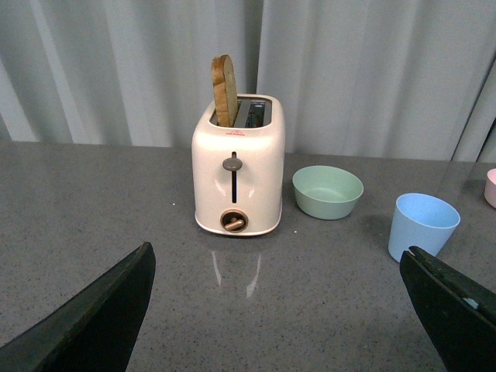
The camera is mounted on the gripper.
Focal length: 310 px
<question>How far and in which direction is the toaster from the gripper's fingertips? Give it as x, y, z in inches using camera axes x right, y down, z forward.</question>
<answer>(-0.8, -2.4, 11.1)</answer>
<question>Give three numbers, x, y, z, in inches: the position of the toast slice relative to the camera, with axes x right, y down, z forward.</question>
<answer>(-1.3, -6.5, 16.7)</answer>
